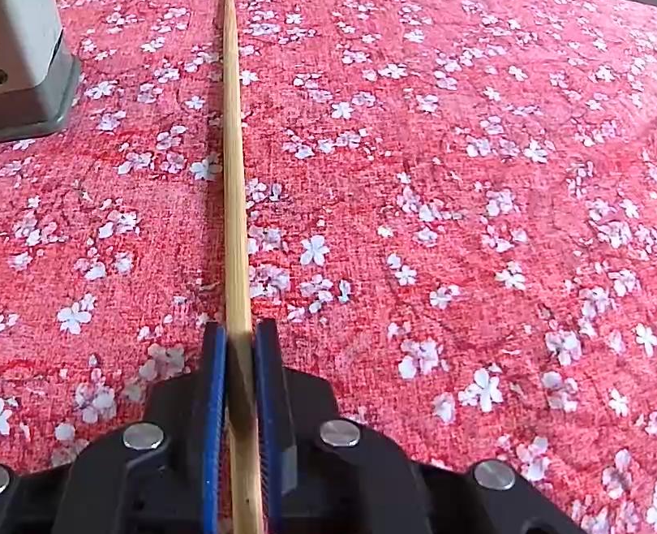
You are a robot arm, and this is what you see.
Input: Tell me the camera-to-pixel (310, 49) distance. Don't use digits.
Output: Twenty-two centimetres
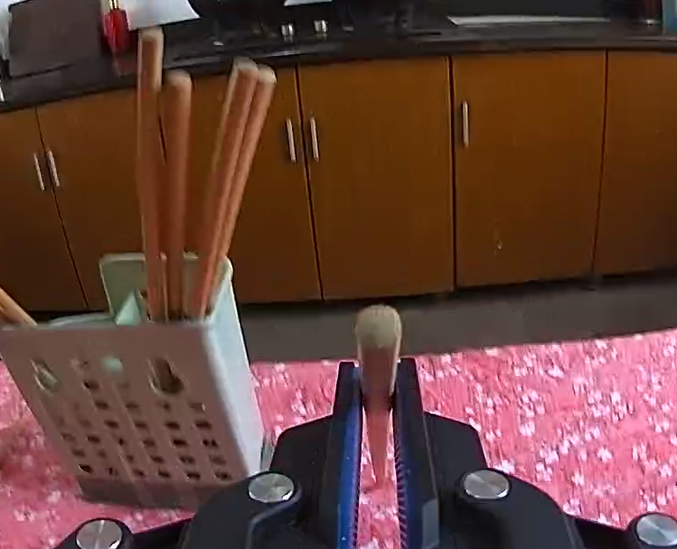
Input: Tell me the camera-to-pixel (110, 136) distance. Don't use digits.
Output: One hundred thirty-nine centimetres
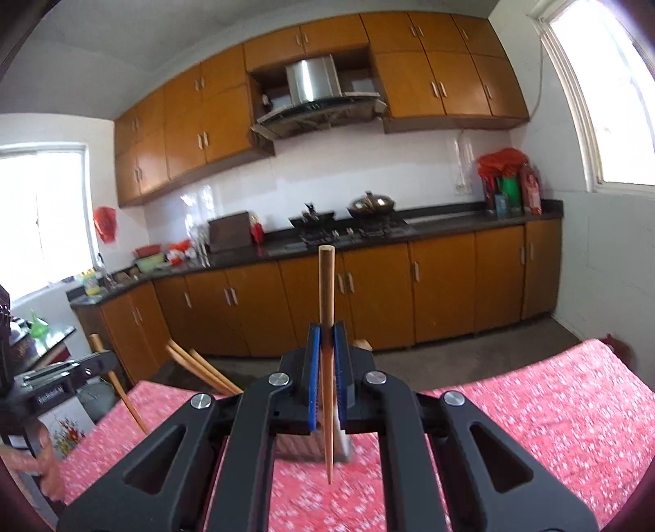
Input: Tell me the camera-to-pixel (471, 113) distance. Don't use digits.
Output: One hundred twenty-five centimetres
